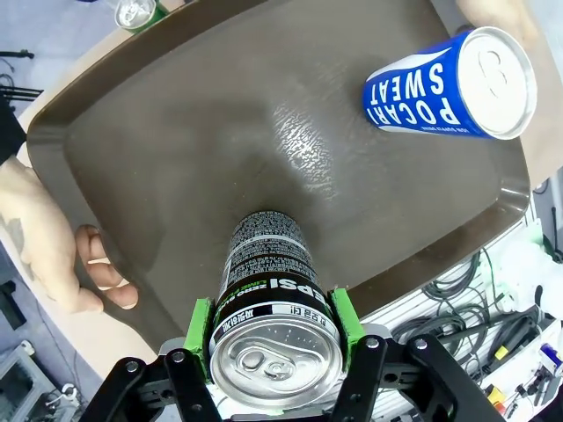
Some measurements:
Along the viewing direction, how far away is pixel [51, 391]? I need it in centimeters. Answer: 152.8 cm.
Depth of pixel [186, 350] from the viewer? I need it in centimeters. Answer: 10.9 cm.
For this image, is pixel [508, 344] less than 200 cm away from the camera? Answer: Yes.
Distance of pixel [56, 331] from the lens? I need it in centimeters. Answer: 153.9 cm.
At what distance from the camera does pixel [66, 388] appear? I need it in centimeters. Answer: 162.4 cm.
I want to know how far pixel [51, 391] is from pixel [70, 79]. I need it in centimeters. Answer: 219.3 cm.
